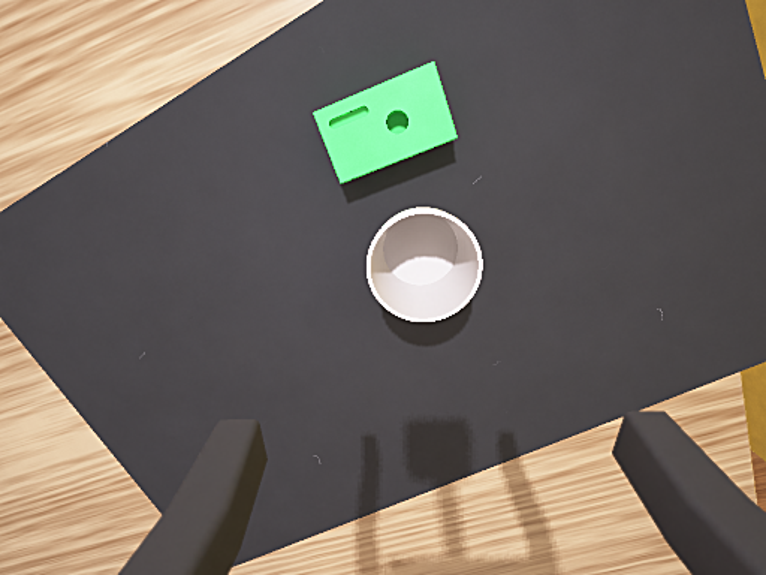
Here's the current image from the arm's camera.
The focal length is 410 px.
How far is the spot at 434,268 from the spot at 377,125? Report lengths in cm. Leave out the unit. 9.6
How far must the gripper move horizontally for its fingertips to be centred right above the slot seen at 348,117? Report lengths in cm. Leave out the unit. 9.7
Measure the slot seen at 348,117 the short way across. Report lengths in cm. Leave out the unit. 0.6
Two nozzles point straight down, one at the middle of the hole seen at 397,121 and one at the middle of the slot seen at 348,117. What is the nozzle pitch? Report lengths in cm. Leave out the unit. 2.8
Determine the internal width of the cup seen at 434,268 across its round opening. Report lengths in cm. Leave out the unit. 5.8
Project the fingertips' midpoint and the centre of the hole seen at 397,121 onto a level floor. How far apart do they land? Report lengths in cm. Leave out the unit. 8.6
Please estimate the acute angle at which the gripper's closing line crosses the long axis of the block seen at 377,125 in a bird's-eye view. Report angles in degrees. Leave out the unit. 19
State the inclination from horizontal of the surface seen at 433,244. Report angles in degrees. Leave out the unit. 0
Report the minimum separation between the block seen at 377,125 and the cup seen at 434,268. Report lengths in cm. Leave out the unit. 2.8
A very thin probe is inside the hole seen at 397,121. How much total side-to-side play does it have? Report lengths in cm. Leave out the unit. 1.3
